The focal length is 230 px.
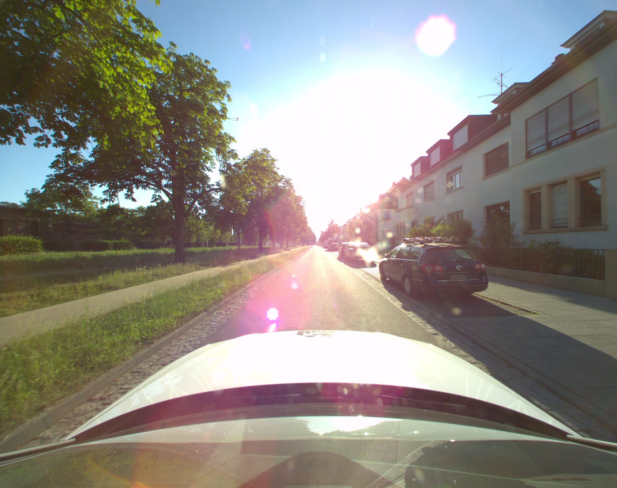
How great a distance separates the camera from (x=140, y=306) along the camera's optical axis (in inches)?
202

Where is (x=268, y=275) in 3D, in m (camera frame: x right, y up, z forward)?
(-2.14, -1.56, 11.05)

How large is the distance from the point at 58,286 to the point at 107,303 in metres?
2.68

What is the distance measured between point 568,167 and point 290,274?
37.4 ft

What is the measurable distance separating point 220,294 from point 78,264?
1054 cm

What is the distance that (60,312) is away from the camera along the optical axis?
199 inches

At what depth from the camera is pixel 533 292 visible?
6344 mm

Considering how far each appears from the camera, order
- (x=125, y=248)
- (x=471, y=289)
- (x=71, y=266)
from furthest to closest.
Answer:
(x=125, y=248) → (x=71, y=266) → (x=471, y=289)

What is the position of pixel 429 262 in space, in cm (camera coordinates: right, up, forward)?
(295, -49, 584)

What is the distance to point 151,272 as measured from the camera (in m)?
9.64

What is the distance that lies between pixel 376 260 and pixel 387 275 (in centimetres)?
1010

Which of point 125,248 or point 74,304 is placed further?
point 125,248

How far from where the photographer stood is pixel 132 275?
30.7 ft

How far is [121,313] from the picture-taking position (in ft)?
15.5

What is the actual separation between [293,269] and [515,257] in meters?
10.3

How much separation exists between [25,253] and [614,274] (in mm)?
43276

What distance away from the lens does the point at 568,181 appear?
26.7 feet

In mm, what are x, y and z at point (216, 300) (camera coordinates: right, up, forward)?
(-2568, -1510, 6151)

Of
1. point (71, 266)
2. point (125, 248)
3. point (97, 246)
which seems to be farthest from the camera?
point (125, 248)

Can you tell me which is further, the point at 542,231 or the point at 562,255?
the point at 542,231

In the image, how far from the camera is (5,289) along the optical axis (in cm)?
613

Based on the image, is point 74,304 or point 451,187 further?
point 451,187

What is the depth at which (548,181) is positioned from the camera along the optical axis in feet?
29.1
